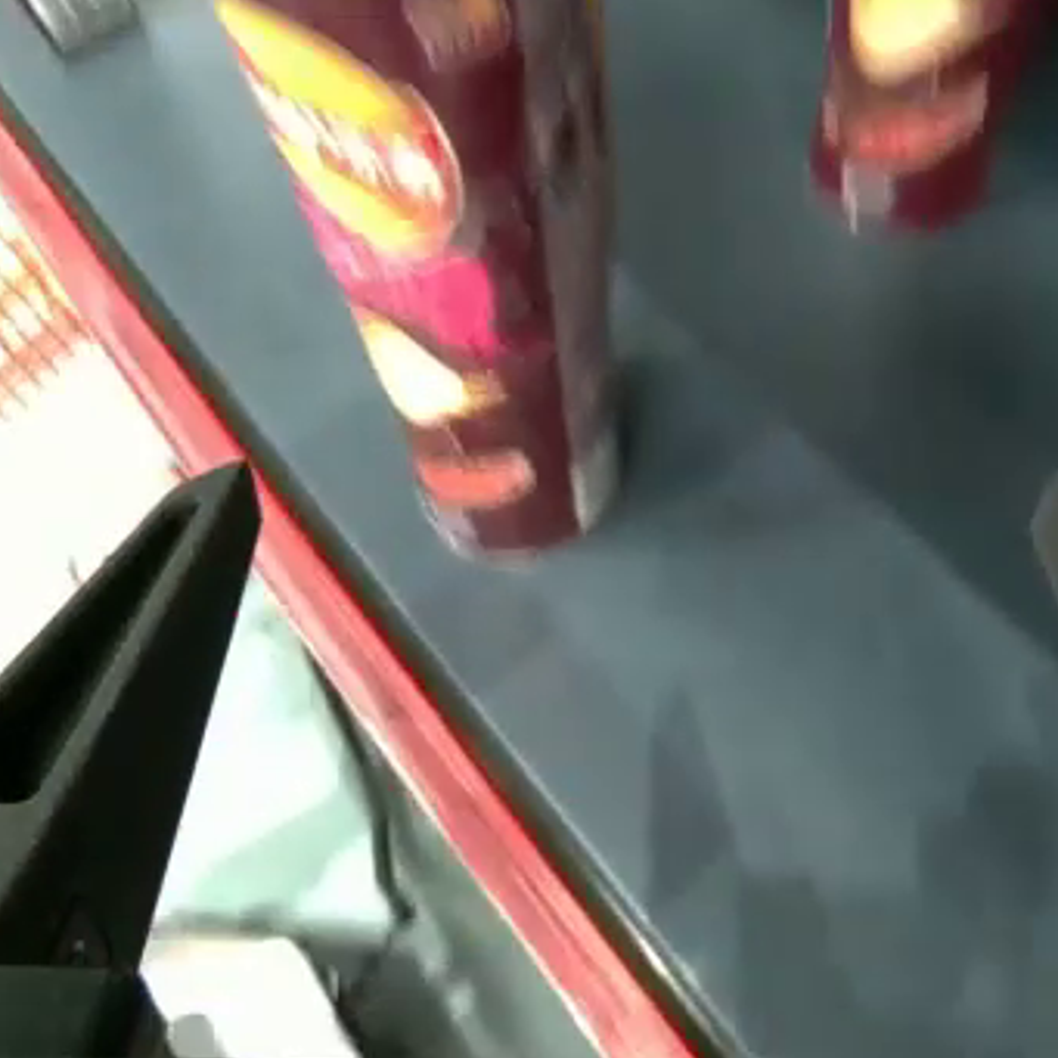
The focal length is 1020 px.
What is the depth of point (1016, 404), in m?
0.34
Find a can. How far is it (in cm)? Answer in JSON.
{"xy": [929, 29], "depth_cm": 31.0}
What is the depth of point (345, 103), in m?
0.17
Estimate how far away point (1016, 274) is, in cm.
36.6
